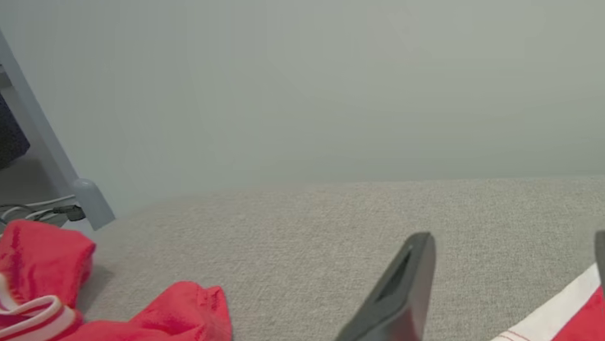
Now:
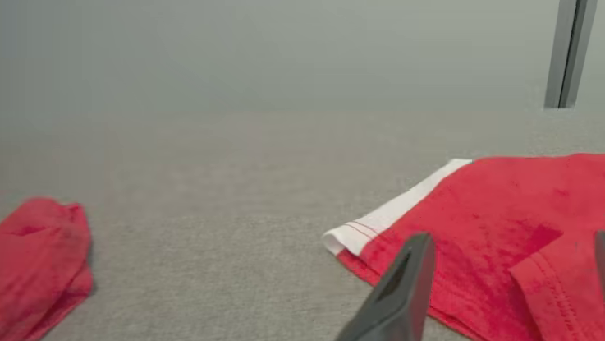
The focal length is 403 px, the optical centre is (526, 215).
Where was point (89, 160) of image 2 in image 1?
[230, 233]
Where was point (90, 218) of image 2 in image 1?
[231, 304]
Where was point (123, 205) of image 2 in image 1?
[264, 290]
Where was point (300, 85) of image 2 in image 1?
[412, 146]
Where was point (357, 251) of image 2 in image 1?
out of view
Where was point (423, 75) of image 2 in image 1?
[530, 134]
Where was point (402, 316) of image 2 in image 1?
on the gripper
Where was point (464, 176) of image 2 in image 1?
out of view
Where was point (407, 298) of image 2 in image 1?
on the gripper
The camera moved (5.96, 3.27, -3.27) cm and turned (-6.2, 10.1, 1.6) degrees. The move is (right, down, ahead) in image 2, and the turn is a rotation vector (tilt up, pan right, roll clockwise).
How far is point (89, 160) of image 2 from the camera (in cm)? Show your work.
Match in image 1: (230, 233)
Lens distortion: too large to triangulate
Depth: about 28.5 cm
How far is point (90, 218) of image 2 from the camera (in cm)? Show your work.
Match in image 1: (231, 304)
Lens distortion: too large to triangulate
Depth: about 23.3 cm
